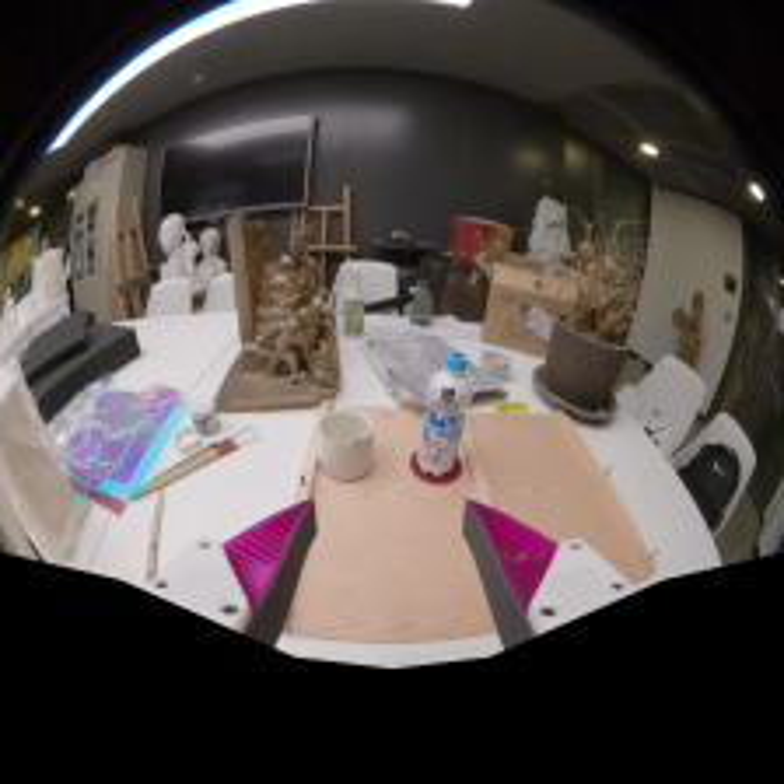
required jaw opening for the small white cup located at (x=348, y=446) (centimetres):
8
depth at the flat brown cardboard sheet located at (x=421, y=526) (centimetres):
41
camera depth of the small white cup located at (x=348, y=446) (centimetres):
43
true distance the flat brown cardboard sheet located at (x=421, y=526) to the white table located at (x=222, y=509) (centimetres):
30
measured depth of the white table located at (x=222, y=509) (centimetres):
38
